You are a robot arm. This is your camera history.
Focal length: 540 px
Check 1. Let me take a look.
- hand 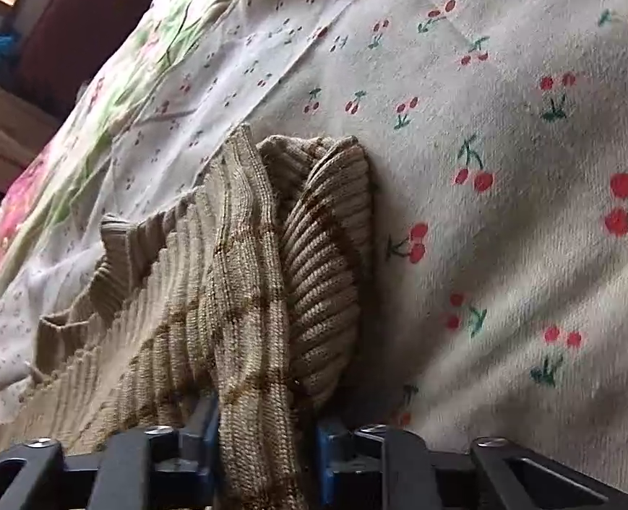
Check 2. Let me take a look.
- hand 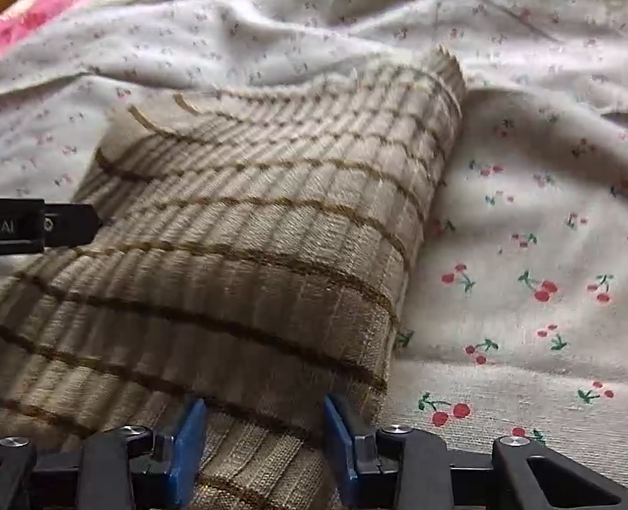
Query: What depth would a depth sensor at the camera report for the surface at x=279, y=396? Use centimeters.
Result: 16.6
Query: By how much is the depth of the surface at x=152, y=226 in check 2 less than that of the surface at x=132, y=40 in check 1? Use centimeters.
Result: 69.6
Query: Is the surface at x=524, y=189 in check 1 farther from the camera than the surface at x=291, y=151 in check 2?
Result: no
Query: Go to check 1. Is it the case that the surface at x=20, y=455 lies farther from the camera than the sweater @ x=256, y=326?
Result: no
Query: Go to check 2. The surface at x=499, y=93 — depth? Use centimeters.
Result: 30.2
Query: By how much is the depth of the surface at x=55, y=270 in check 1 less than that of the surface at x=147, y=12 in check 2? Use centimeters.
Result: 7.1
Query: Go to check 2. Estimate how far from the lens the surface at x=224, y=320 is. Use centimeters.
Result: 17.7
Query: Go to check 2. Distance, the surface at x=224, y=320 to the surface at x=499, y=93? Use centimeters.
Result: 22.4
